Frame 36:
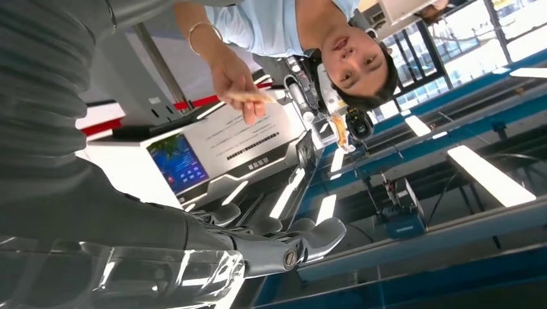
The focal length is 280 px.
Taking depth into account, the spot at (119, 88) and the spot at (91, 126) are 0.23 meters apart.
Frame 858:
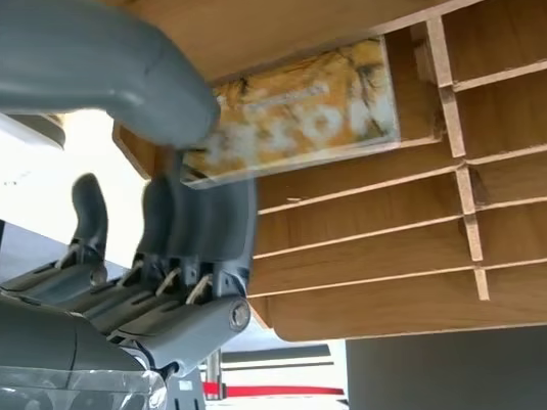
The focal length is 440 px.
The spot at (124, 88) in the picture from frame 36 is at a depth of 1.23 meters.
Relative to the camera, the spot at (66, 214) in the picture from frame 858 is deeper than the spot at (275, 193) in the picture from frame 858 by 0.22 meters.
